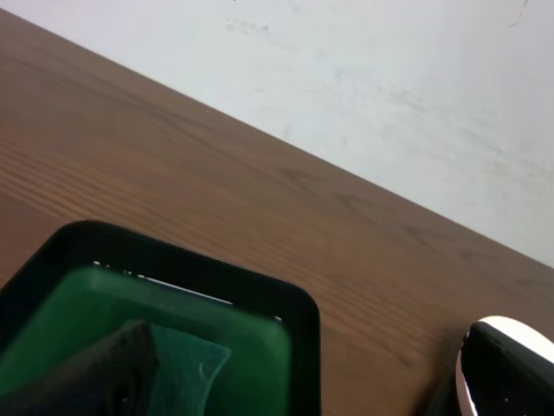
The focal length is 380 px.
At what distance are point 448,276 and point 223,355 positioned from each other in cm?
33.9

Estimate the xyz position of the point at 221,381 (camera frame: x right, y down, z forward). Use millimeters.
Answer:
(-36, 113, 247)

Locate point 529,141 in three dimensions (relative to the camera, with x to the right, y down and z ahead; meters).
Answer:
(0.370, -0.097, 0.515)

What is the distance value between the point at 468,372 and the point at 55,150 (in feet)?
1.279

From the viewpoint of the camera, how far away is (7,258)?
265mm

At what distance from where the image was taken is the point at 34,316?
23.6 cm

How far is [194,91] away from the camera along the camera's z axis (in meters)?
0.558

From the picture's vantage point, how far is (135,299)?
27.1 centimetres

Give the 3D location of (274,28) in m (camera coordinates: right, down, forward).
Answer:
(-0.003, -0.237, 0.497)

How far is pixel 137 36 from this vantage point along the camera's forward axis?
20.91 inches

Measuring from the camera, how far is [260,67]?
525 millimetres

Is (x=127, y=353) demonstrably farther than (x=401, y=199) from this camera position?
No

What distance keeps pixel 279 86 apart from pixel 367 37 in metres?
0.135

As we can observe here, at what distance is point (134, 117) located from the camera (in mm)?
470

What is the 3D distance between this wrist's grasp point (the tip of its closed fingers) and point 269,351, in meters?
0.195

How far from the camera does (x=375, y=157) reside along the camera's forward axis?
56.3 cm

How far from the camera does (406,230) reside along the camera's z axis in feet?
1.680

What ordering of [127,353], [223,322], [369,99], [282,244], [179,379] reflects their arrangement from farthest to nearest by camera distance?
[369,99], [282,244], [223,322], [179,379], [127,353]

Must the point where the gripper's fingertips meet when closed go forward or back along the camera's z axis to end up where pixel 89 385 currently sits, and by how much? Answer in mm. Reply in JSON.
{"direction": "back", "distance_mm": 23}

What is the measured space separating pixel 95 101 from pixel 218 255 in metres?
0.270

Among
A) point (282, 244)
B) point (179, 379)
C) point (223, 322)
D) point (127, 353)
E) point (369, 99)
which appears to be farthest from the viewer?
point (369, 99)

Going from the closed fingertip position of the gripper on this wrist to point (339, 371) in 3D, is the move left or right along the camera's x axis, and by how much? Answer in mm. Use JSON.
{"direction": "right", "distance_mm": 42}

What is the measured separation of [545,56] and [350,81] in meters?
0.259

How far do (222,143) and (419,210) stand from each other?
1.052 ft

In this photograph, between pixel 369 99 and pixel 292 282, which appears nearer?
pixel 292 282

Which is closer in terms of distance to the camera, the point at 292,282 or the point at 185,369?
the point at 185,369

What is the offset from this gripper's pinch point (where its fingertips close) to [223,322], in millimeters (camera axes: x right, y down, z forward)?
(-47, 51, 187)
